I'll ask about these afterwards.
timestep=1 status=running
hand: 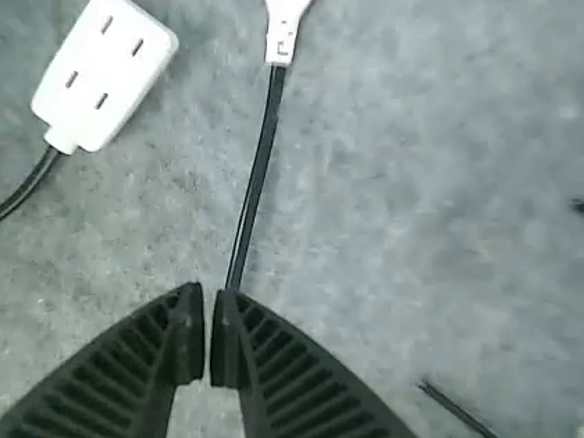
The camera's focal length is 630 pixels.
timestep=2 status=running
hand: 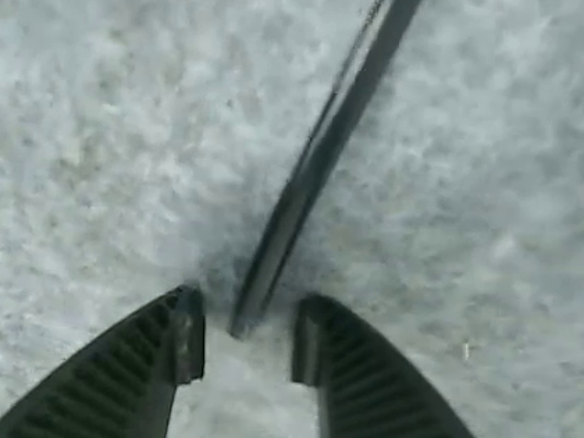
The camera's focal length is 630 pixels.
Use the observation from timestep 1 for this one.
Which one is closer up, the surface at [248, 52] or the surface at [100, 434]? surface at [100, 434]
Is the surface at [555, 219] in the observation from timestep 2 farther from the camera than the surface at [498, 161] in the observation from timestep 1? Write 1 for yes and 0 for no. 0
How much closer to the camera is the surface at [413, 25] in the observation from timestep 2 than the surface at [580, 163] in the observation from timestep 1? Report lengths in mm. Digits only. 145
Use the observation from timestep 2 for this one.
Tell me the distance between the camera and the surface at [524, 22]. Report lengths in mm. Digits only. 106
